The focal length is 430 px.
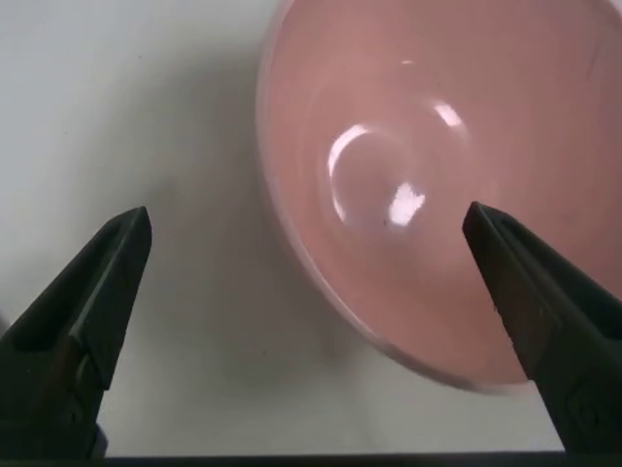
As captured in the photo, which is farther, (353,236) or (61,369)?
(353,236)

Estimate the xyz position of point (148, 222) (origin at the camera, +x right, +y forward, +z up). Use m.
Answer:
(-0.048, 0.120, 0.003)

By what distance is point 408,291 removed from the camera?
6.11 inches

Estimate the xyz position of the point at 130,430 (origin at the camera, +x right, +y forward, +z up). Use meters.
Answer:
(-0.055, 0.122, -0.059)

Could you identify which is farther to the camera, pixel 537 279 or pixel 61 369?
pixel 537 279

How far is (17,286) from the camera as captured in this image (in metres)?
0.116

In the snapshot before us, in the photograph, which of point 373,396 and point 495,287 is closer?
point 495,287

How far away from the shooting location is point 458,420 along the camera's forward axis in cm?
16.2

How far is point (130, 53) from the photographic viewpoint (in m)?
0.135

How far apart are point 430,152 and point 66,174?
132 millimetres

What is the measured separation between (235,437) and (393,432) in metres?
0.057

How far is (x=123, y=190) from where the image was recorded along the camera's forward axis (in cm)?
12.9

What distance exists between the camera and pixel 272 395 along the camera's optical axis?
5.46 inches

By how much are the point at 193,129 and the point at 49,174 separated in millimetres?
47

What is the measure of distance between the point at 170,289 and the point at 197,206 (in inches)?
1.11

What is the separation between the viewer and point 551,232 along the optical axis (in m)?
0.166

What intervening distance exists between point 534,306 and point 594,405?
2.2 cm

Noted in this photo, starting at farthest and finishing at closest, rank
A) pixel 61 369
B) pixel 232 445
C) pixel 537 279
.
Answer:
pixel 232 445, pixel 537 279, pixel 61 369

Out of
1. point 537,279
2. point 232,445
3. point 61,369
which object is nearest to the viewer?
point 61,369

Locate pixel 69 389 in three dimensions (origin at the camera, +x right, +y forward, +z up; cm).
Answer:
(-4.4, 7.2, -2.8)

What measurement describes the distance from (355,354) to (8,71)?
14.5cm

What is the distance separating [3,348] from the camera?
2.77 inches

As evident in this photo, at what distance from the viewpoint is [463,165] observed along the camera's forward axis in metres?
0.176
